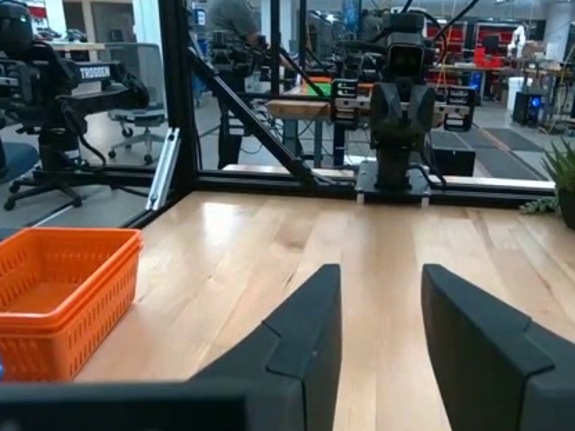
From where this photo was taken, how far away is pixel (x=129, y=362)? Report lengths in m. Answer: 0.380
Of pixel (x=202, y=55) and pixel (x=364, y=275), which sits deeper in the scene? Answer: pixel (x=202, y=55)
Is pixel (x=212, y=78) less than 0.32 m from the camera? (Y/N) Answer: N
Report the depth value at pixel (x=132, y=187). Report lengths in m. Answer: 0.841
